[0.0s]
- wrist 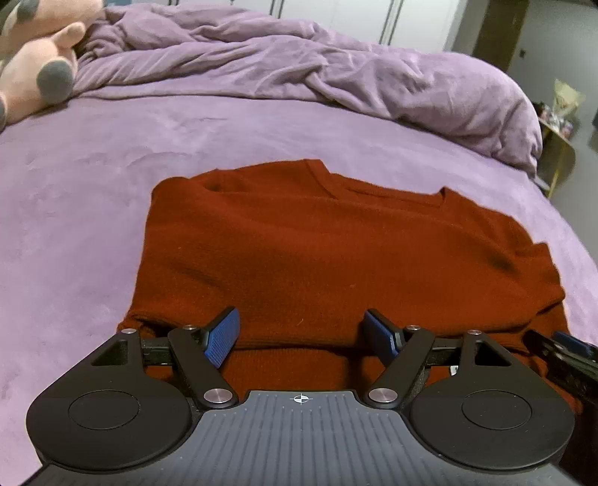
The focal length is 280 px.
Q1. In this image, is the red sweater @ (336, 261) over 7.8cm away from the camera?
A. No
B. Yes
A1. B

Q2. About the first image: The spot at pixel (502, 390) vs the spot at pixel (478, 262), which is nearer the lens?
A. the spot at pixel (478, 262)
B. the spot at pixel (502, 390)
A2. B

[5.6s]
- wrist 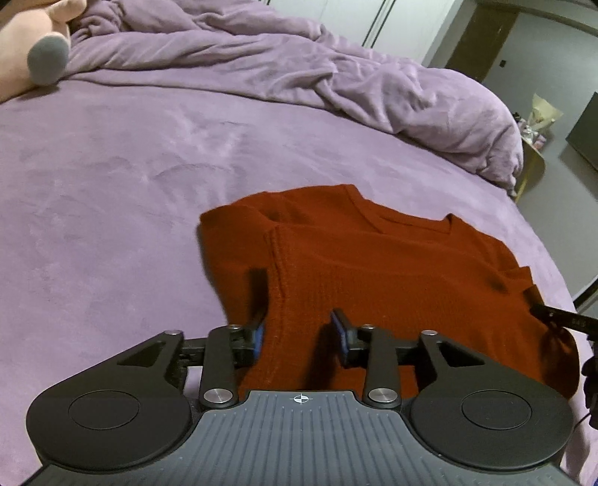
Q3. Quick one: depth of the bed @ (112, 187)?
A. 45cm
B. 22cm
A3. B

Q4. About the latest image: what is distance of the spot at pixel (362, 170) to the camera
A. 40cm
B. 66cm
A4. A

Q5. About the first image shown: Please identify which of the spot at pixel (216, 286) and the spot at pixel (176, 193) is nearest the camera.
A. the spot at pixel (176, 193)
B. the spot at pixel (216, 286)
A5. B

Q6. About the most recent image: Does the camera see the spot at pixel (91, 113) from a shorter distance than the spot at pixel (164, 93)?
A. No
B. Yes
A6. B

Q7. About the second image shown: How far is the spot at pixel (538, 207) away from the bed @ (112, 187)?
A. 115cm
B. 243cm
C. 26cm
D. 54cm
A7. B

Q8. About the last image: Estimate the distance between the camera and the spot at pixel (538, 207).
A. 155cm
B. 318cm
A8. A

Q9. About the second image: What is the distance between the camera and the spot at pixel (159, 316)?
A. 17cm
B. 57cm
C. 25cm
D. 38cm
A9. A

